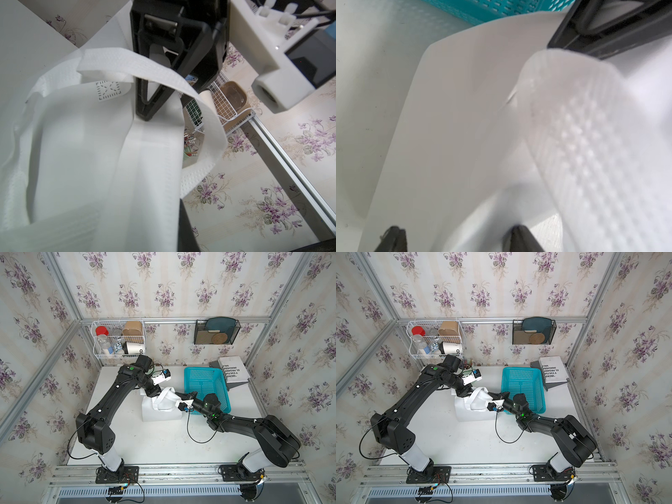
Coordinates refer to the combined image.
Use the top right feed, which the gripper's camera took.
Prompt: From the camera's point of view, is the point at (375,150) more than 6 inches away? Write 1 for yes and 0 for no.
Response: 1

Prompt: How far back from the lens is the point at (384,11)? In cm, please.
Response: 29.8 centimeters

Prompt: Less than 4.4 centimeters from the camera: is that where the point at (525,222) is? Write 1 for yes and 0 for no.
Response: 0

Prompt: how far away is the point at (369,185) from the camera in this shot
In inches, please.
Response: 11.4 inches

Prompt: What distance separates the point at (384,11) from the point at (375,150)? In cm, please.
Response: 18.7 centimeters

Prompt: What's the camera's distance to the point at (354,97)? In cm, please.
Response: 28.8 centimeters

